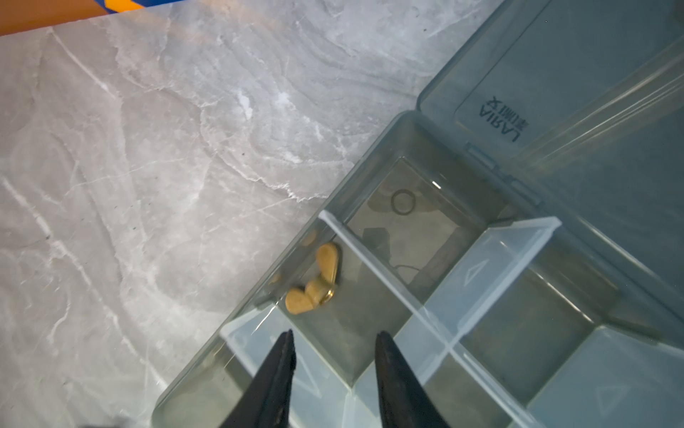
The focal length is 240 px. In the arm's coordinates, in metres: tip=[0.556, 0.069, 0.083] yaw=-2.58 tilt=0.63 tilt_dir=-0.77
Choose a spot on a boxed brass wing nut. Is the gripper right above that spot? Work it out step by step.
Boxed brass wing nut: pixel (314, 282)
Where the gripper would land: (348, 306)
Error right in the image ≈ -0.020 m
Error up in the image ≈ 0.016 m
Image right, in the arm's axes = (cos(yaw), sin(yaw)) = (cos(-2.58), sin(-2.58)) = (-0.846, -0.533)
Image up, in the arm's axes = (-sin(yaw), cos(yaw)) = (0.533, -0.846)
Move = error right * image right + error up * image up = -0.020 * (-0.846, -0.533) + 0.016 * (0.533, -0.846) = (0.025, -0.003) m
Target = tip + move = (0.556, 0.069) + (0.025, -0.003) = (0.581, 0.066) m
Distance to move = sqrt(0.025^2 + (-0.003)^2) = 0.025 m
Lined up (within 0.02 m)? 0.025 >= 0.02, so no
